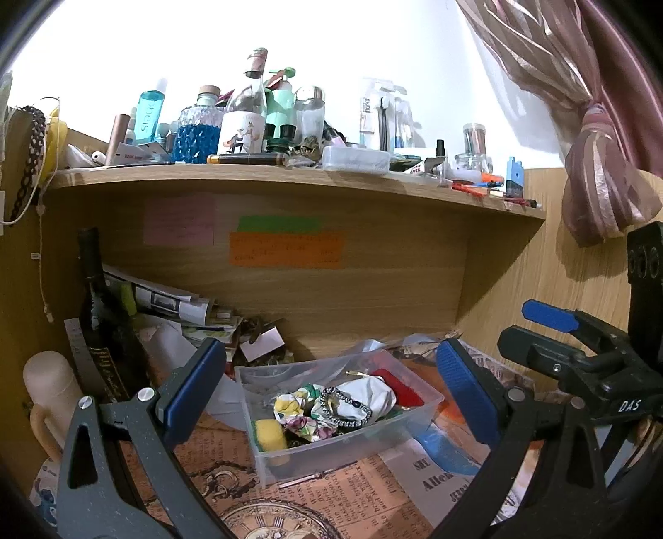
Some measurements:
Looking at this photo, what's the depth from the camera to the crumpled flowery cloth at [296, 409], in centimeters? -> I'd estimate 26.9 cm.
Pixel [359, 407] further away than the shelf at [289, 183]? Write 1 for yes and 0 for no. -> 1
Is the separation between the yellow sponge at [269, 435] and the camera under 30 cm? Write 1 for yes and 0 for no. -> 1
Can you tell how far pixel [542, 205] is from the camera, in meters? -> It's about 0.334 m away.
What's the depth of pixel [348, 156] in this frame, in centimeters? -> The depth is 21.9 cm.
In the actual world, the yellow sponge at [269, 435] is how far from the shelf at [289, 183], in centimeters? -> It's about 24.3 cm.
